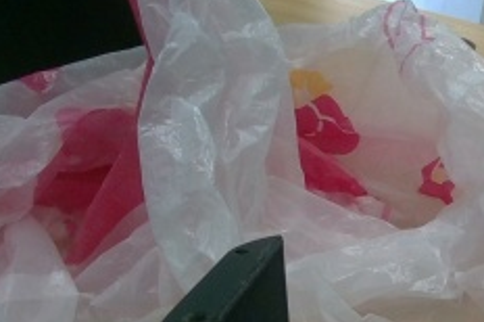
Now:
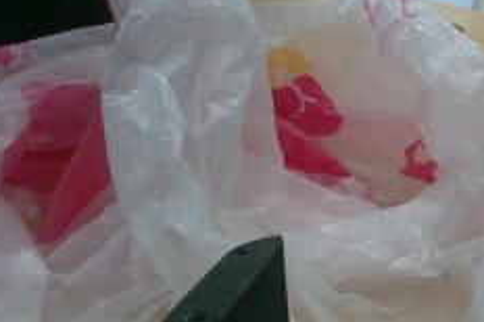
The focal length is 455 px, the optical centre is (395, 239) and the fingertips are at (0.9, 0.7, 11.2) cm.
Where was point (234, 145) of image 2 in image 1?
[260, 170]
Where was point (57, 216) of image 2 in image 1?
[87, 237]
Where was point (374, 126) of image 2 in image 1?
[391, 145]
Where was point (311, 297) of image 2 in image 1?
[334, 319]
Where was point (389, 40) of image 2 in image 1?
[408, 64]
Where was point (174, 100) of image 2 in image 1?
[207, 130]
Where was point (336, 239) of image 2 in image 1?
[358, 261]
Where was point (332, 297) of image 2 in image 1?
[354, 319]
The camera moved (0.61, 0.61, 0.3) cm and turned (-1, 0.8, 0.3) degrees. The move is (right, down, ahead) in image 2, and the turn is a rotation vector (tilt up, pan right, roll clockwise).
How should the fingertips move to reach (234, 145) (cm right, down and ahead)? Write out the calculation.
Same point in image 1: (260, 170)
Lens distortion: small
With the camera's turn undone = (260, 170) rotated by (1, -0.8, -0.3) degrees = (252, 162)
Disparity in x = 252 - 234 = 18 px
Pixels from centre = 252 - 395 = -143 px
Depth = (focal length * move right - pixels from centre * move ahead) / disparity = (455 * 0.61 - (-143) * 0.3) / 18 = (277.55 - (-42.9)) / 18 = 320.45 / 18 = 17.8 cm
Right of the camera = (x - centre x) * depth / focal length = (234 - 395) * 17.8 / 455 = -6.3 cm
Down from the camera = (y - centre y) * depth / focal length = (145 - 239) * 17.8 / 455 = -3.7 cm
From the fingertips = (right, down, depth) - fingertips = (-6.3, -3.7, 17.8) - (0.9, 0.7, 11.2) = (-7.2, -4.4, 6.6) cm
Between the fingers? no
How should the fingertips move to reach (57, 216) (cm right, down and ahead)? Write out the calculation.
Same point in image 1: (87, 237)
Lens distortion: small
With the camera's turn undone = (87, 237) rotated by (1, -0.8, -0.3) degrees = (78, 231)
Disparity in x = 78 - 57 = 21 px
Pixels from centre = 78 - 395 = -317 px
Depth = (focal length * move right - pixels from centre * move ahead) / disparity = (455 * 0.61 - (-317) * 0.3) / 21 = (277.55 - (-95.1)) / 21 = 372.65 / 21 = 17.7 cm
Right of the camera ~ -13.3 cm
Down from the camera ~ -0.9 cm
From the fingertips = (right, down, depth) - fingertips = (-13.3, -0.9, 17.7) - (0.9, 0.7, 11.2) = (-14.2, -1.6, 6.5) cm
Between the fingers? no
